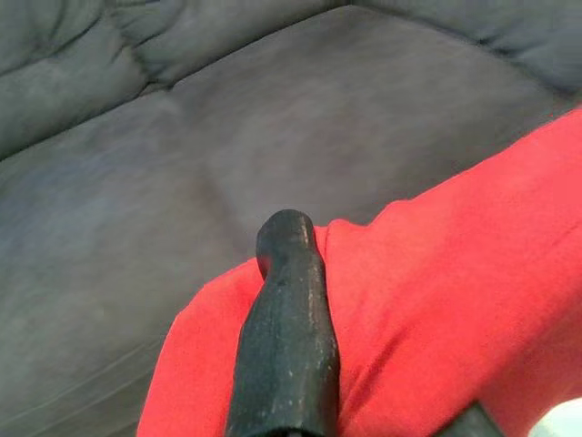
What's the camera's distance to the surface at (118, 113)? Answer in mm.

711

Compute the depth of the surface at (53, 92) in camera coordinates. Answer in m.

0.694

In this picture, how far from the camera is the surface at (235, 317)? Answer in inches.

3.5

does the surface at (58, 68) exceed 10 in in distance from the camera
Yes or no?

Yes

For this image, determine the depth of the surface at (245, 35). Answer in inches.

30.5

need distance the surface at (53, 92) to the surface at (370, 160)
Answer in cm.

61.0

